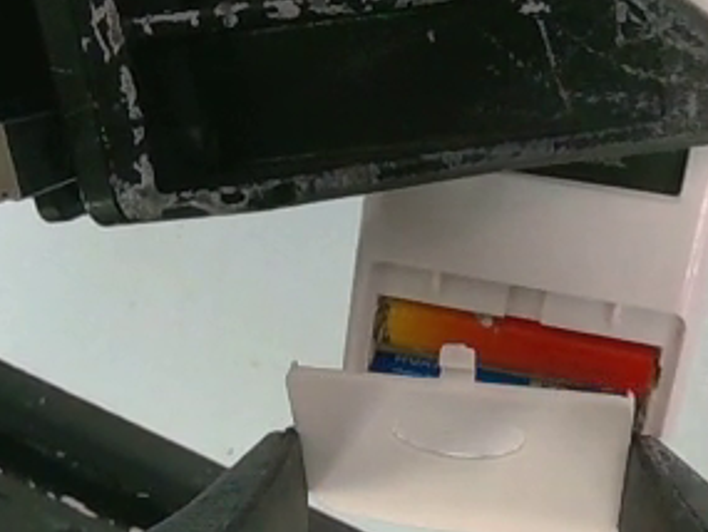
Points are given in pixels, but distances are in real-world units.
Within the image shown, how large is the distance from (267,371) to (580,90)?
0.263 metres

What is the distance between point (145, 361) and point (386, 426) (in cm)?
25.4

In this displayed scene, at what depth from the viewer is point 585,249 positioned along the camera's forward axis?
5.44 inches

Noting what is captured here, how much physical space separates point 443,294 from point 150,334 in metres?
0.250

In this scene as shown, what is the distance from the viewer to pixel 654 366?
14.1 centimetres

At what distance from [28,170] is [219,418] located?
0.263 metres

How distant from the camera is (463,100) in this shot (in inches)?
5.08

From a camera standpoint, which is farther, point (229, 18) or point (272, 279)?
point (272, 279)

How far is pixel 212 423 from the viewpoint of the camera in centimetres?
38.3

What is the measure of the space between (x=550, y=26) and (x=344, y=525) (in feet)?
0.969

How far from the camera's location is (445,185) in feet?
0.463

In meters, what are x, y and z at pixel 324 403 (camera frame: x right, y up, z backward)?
(-0.004, -0.020, -0.144)

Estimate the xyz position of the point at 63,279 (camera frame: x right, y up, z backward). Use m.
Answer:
(-0.108, -0.006, -0.379)

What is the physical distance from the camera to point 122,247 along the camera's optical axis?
1.223 feet

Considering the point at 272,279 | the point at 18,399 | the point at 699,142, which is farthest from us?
the point at 18,399

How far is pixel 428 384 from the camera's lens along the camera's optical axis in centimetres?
13.9

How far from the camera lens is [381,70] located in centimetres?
13.0

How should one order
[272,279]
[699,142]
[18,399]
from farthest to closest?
1. [18,399]
2. [272,279]
3. [699,142]

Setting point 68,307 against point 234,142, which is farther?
point 68,307

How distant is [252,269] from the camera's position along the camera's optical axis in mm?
366

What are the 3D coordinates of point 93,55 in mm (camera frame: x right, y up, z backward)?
(-32, 25, -126)

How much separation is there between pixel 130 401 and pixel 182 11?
276 millimetres
